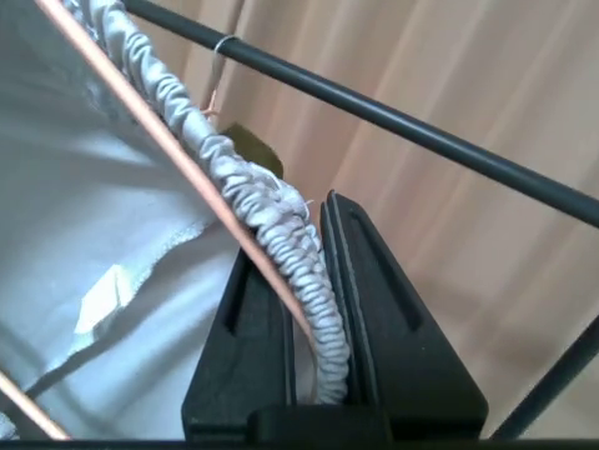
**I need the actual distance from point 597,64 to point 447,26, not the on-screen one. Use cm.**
18.8

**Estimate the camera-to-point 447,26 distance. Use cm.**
54.6

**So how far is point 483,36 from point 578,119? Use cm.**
16.7

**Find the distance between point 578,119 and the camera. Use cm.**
55.1

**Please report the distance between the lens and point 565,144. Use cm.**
56.5

